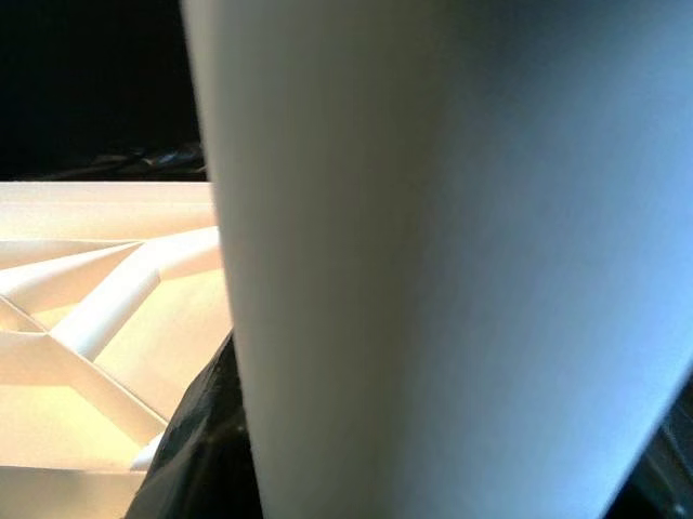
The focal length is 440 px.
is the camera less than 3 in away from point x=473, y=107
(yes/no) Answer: yes
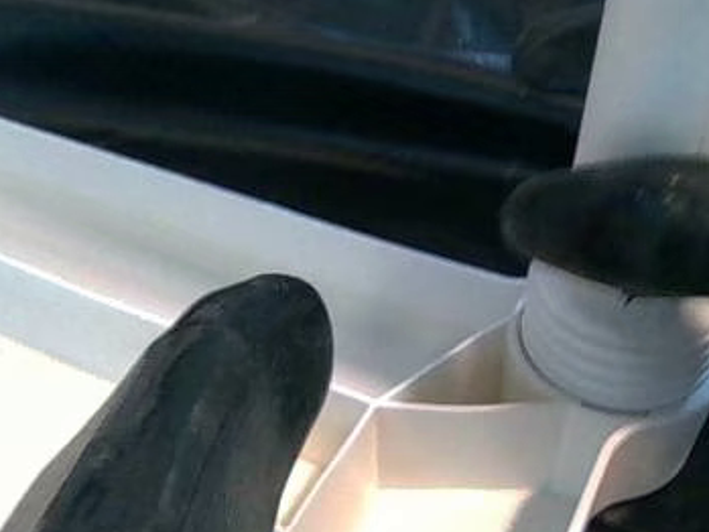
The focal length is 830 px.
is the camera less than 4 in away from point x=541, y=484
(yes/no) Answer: no
